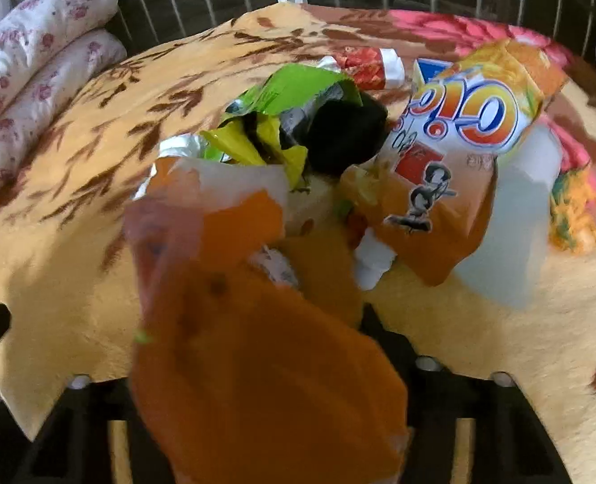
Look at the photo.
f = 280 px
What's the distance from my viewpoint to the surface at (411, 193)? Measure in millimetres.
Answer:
104 mm
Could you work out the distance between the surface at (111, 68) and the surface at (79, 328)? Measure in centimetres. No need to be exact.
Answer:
60 cm
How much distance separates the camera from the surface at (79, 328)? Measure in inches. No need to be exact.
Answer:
5 in
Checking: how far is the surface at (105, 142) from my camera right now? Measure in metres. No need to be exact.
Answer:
0.24 m
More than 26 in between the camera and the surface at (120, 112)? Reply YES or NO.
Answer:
NO
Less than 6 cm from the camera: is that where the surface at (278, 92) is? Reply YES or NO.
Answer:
NO
